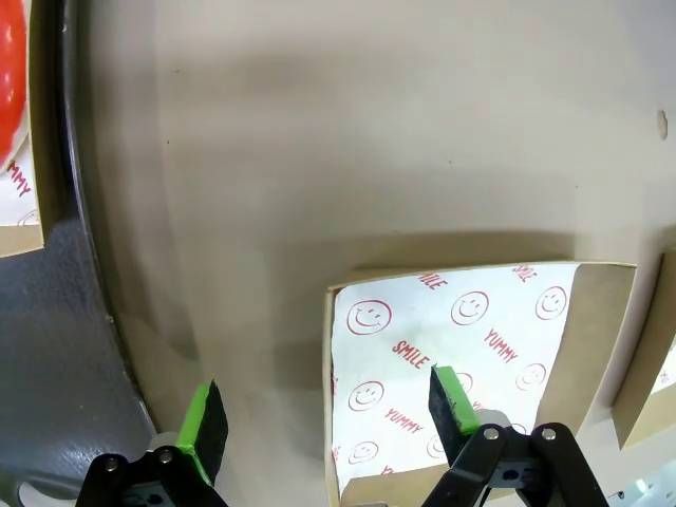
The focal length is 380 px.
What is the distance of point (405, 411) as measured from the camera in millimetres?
181

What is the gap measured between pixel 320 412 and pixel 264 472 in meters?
0.059

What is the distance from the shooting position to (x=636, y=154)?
144mm

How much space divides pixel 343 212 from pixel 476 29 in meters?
0.091

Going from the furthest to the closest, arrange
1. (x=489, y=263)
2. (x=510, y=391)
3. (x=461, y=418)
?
(x=510, y=391) > (x=489, y=263) > (x=461, y=418)

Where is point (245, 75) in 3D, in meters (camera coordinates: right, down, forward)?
(-0.030, -0.066, 0.123)

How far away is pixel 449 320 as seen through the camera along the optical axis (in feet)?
0.533

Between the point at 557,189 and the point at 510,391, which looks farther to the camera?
the point at 510,391

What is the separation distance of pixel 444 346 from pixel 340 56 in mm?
130

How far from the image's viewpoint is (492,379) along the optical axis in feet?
0.583

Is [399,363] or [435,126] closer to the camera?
[435,126]

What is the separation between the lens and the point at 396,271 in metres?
0.155

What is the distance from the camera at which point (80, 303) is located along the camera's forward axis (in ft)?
0.466

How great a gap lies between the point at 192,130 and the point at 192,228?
38 millimetres

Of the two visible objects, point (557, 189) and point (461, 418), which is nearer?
point (461, 418)

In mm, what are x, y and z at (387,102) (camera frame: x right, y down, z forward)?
(20, -58, 131)

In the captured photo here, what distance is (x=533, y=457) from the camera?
0.083 metres

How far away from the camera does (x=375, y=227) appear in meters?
0.148

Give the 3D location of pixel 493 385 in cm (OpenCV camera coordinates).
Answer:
(8.4, 6.4, 17.9)

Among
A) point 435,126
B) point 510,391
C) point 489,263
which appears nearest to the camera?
point 435,126

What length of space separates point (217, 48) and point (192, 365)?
0.440ft

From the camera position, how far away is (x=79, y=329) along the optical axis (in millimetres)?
147

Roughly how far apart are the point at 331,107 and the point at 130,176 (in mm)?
81
